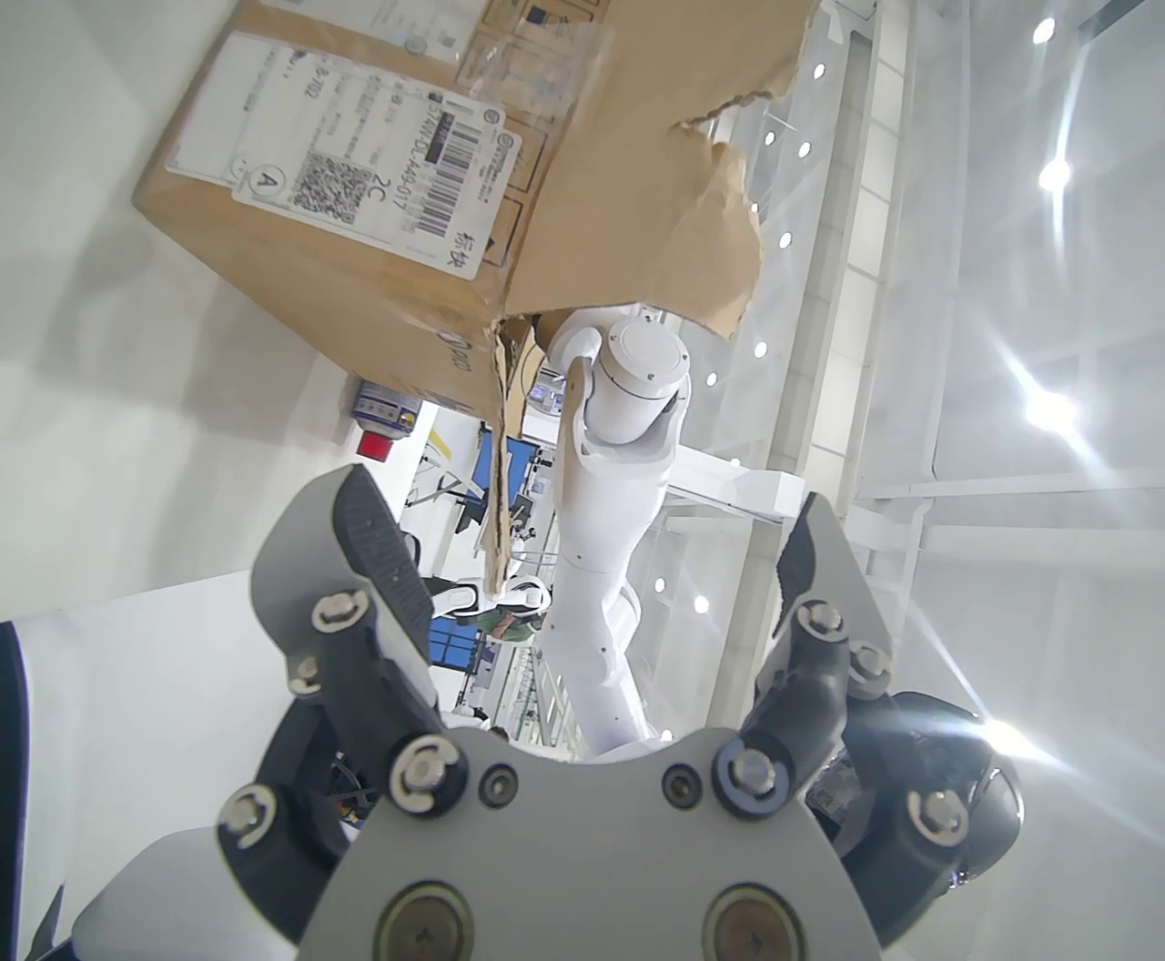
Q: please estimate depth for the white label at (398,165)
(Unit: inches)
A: It's 7.2in away.
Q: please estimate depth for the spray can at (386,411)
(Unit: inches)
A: It's 18.3in away.
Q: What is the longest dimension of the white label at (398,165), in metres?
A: Around 0.136m, longest side.
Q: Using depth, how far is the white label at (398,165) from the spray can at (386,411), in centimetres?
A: Roughly 32.0cm.
